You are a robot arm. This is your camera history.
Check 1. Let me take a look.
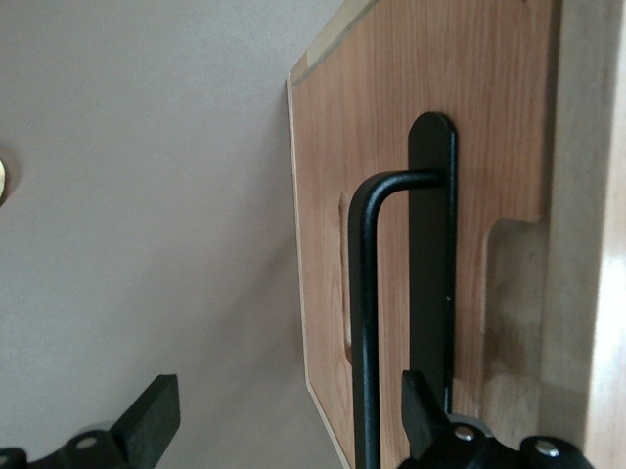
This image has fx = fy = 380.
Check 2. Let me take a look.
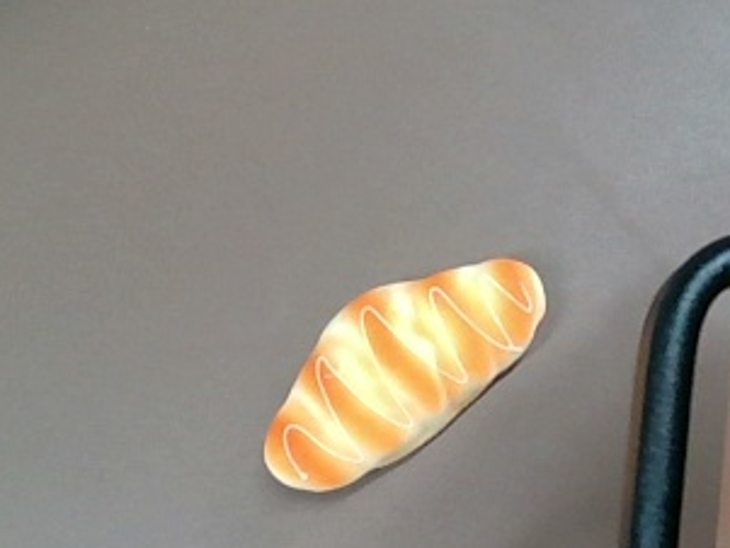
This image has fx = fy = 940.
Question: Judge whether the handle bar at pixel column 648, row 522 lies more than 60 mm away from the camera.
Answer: Yes.

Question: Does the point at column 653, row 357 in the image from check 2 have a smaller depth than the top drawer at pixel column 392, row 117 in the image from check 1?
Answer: Yes.

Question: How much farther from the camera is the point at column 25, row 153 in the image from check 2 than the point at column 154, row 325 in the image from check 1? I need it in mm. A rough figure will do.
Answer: 75

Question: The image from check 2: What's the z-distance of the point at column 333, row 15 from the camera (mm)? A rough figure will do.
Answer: 433

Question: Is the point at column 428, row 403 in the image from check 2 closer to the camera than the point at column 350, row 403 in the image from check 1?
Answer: No.

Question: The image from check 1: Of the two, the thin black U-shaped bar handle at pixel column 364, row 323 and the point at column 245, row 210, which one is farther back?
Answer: point at column 245, row 210

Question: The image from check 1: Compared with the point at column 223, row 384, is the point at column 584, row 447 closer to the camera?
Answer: Yes.

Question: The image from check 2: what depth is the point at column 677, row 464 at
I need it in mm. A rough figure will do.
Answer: 136

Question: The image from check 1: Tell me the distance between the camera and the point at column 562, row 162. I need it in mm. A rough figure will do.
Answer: 95

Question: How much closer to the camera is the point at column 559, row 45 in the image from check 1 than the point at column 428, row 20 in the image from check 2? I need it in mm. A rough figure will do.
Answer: 333

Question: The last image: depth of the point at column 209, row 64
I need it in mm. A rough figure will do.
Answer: 439

